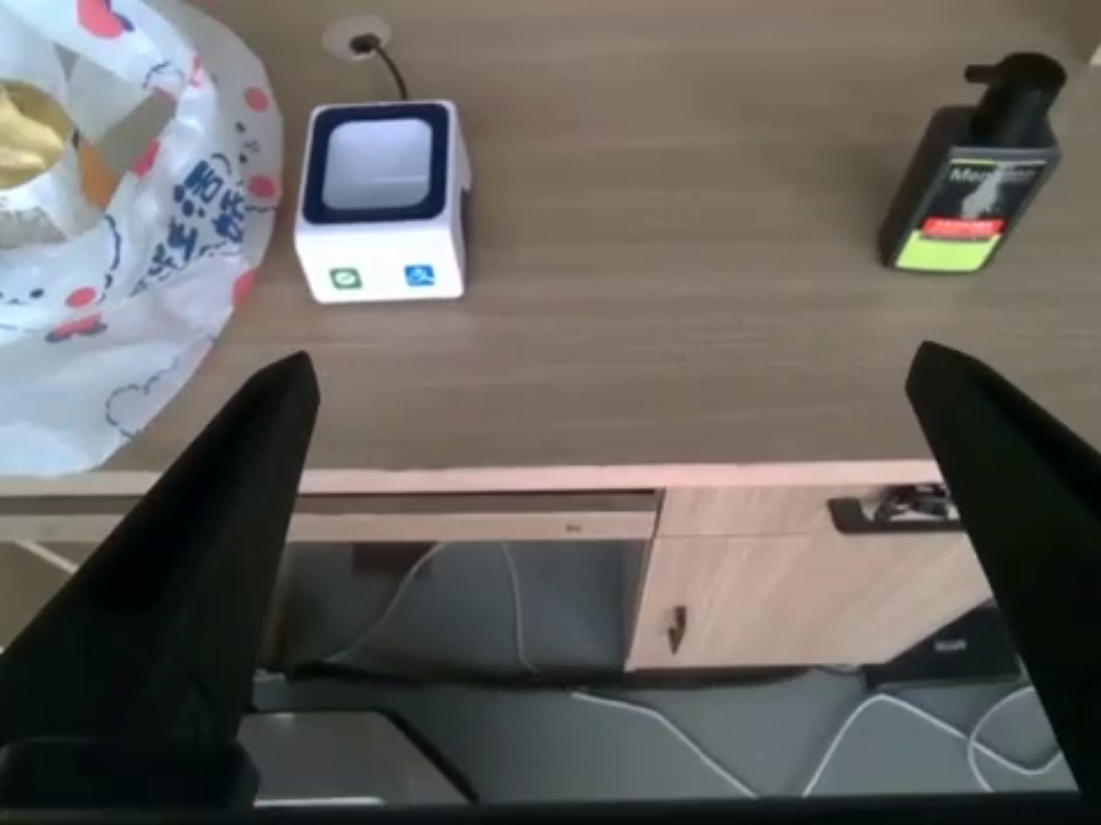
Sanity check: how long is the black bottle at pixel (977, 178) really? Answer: about 13.1 cm
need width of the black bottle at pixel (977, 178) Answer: about 6.8 cm
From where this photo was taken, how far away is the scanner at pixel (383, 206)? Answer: about 43.7 cm
